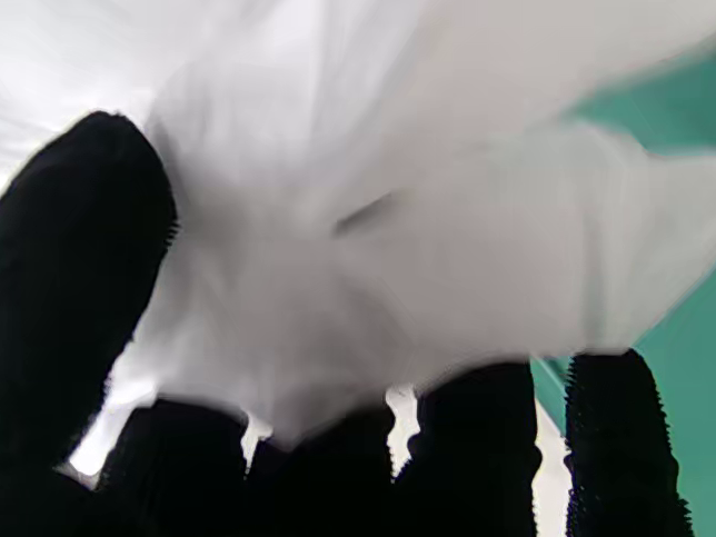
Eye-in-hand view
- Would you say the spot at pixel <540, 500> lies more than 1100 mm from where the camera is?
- No.
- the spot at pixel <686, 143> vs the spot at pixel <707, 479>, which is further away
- The spot at pixel <686, 143>.
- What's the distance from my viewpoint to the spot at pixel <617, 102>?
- About 274 mm.
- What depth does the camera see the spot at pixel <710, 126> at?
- About 251 mm.
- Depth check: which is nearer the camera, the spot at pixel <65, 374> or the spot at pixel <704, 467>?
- The spot at pixel <65, 374>.
